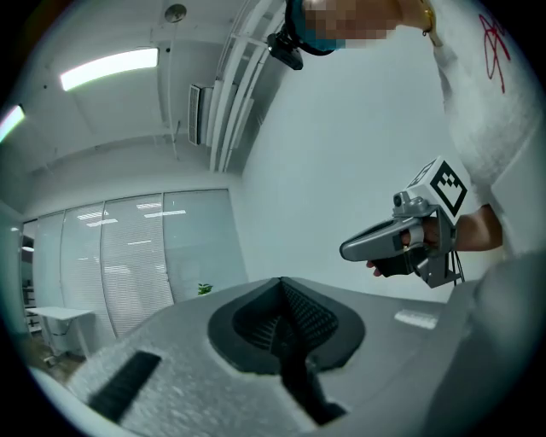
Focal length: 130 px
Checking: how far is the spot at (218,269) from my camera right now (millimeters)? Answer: 1867 mm
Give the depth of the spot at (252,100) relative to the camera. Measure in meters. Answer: 1.097 m
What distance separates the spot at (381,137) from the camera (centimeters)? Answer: 47.9 cm
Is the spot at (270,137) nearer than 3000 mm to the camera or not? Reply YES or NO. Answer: YES
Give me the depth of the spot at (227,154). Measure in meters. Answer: 1.794 m
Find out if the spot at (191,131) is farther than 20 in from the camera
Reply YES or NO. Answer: YES
